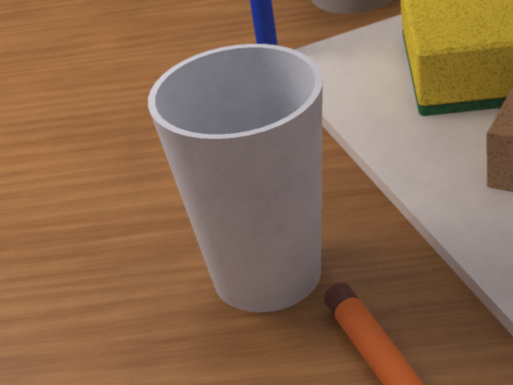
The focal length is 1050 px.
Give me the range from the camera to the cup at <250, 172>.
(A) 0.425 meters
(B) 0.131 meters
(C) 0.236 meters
A
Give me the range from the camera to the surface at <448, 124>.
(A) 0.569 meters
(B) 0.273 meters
A
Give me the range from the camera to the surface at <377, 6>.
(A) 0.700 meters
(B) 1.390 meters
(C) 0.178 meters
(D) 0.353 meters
A
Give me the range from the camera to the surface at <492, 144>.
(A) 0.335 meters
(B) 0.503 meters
B
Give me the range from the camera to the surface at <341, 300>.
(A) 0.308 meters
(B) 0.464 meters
B
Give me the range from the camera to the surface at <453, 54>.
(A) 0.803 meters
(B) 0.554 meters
B
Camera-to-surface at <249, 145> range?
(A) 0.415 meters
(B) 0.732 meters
A
